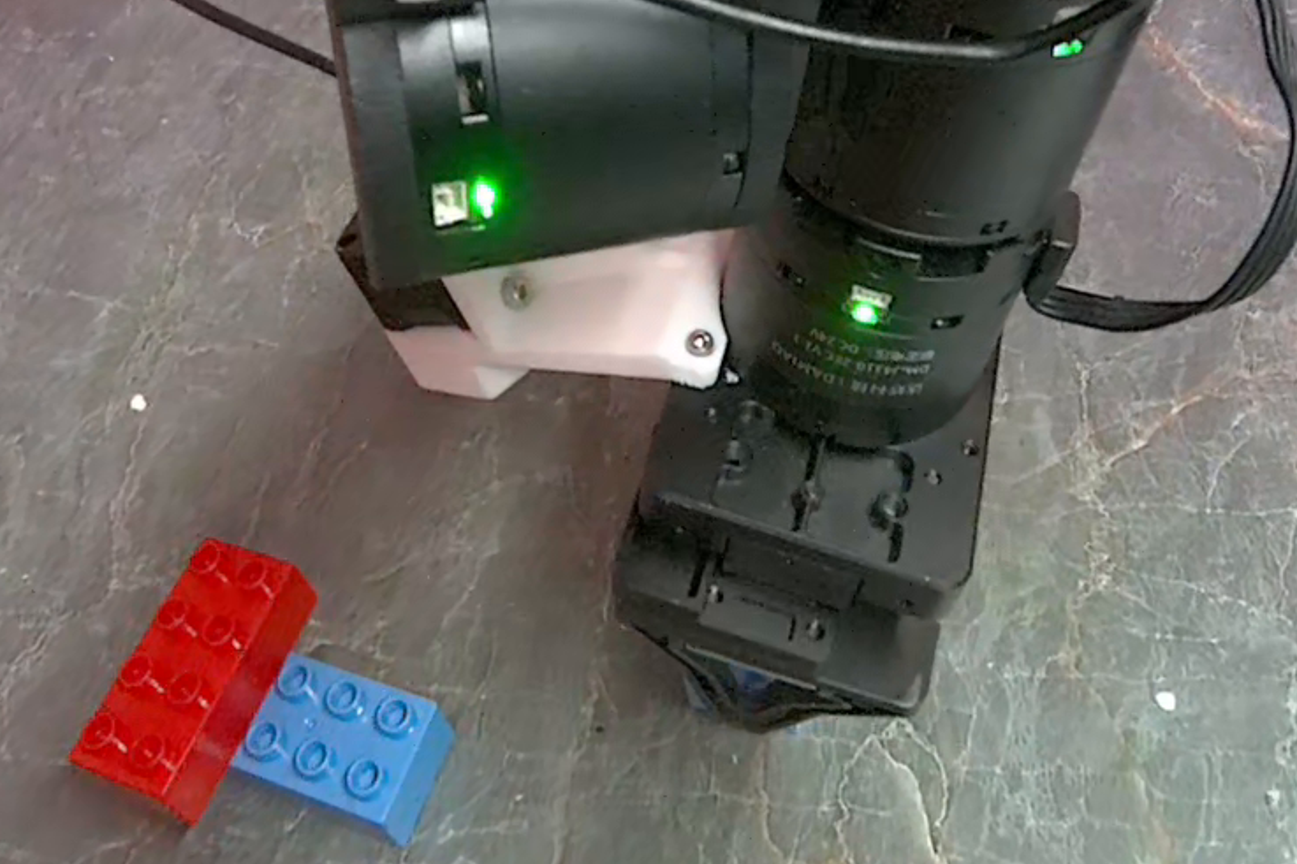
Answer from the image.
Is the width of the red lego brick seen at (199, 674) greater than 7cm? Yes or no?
No

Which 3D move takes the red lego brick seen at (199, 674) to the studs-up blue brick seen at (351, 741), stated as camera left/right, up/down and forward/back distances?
Right by 3.8cm, down by 1.8cm, forward by 0.5cm

